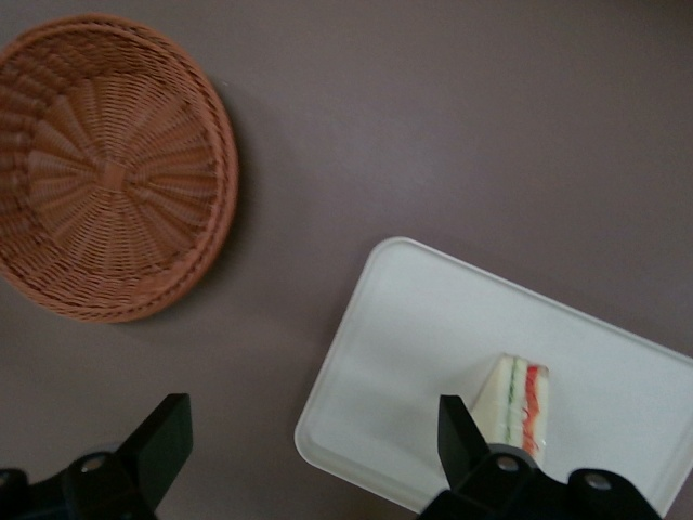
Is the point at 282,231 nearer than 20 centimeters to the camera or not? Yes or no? No
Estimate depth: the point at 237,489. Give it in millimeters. 475 millimeters
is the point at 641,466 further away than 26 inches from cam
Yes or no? No
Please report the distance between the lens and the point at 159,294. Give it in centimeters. 40.7 centimeters
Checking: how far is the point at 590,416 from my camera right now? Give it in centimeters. 42.6 centimeters
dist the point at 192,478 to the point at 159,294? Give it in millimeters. 228 millimeters
